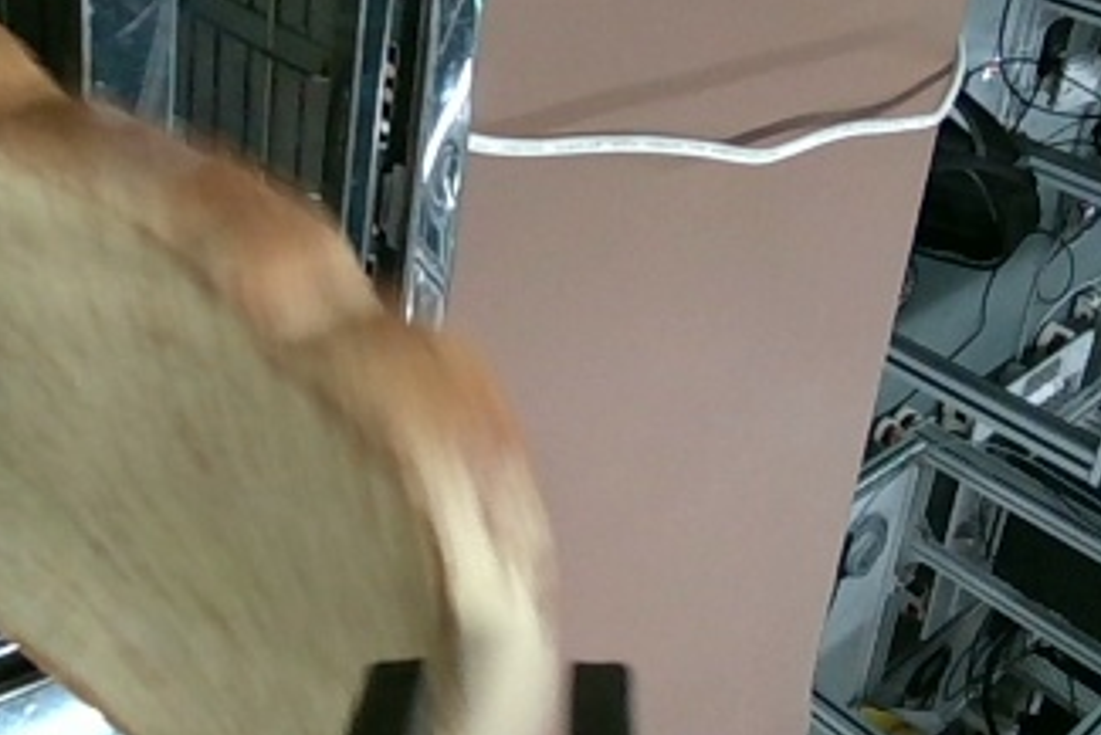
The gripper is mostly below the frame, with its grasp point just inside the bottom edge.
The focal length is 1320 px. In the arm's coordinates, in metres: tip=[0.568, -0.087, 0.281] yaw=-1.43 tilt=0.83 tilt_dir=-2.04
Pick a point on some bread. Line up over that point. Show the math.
Bread: at (140, 455)
Spot straight below the gripper: (464, 697)
Offset right in the picture: about -0.015 m
Offset up in the picture: about 0.014 m
Picture right, in the arm's axes = (cos(yaw), sin(yaw)) = (cos(-1.43), sin(-1.43)) = (0.140, -0.990)
Picture up, in the arm's axes = (-sin(yaw), cos(yaw)) = (0.990, 0.140)
Move = offset right * picture right + offset up * picture up = -0.015 * (0.140, -0.990) + 0.014 * (0.990, 0.140) = (0.012, 0.017) m
Goal = tip + move = (0.568, -0.087) + (0.012, 0.017) = (0.580, -0.070) m
Length of the move = sqrt(0.012^2 + 0.017^2) = 0.021 m
Lined up already (within 0.02 m)? 0.021 >= 0.02, so no
